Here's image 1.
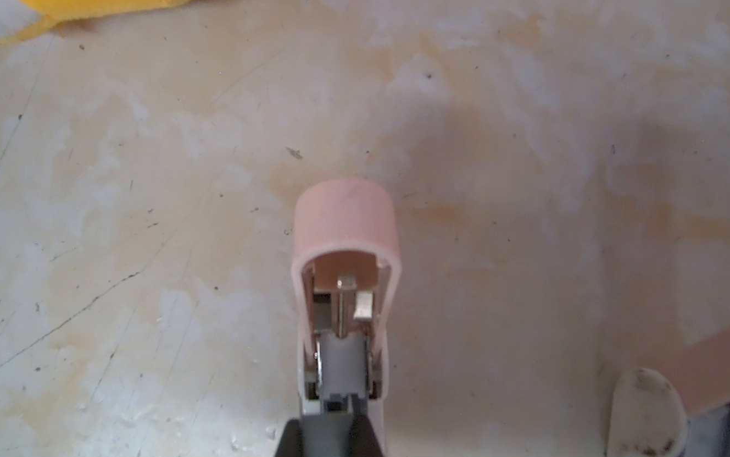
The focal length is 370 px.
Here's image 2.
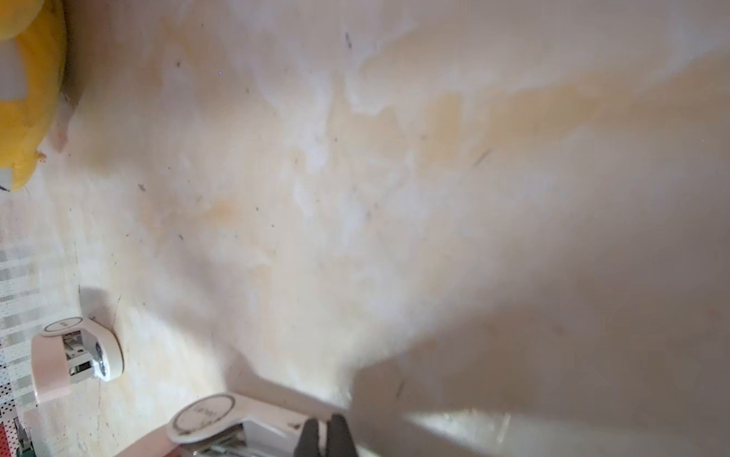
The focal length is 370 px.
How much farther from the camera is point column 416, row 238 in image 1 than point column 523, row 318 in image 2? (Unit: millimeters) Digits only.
70
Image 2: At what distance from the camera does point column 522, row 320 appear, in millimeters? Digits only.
70
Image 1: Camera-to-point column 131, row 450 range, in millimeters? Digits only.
124
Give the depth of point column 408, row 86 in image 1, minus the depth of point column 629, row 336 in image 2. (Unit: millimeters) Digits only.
83
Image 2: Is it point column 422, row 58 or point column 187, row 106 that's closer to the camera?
point column 422, row 58
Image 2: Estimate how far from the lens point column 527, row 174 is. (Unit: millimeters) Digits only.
65
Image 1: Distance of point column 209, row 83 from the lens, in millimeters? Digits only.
137
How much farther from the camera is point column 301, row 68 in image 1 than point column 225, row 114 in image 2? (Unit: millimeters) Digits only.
33
